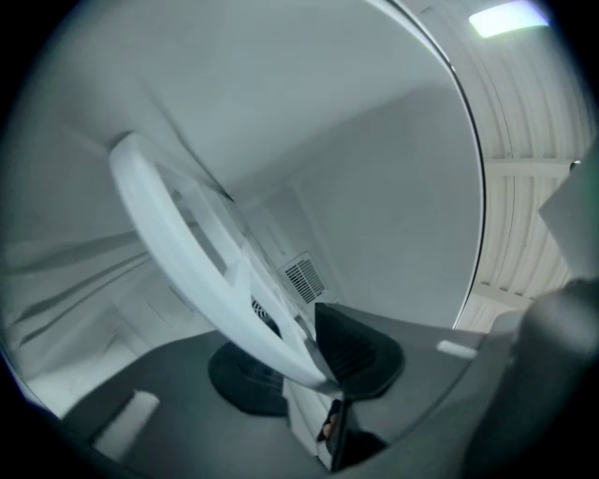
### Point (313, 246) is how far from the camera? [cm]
Roughly 23.1cm

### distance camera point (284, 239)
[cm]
Roughly 21.4cm

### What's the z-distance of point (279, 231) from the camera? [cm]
Roughly 20.9cm

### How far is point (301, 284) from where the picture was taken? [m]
Roughly 0.238m

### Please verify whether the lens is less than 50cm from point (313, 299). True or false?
True

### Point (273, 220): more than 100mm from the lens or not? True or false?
True

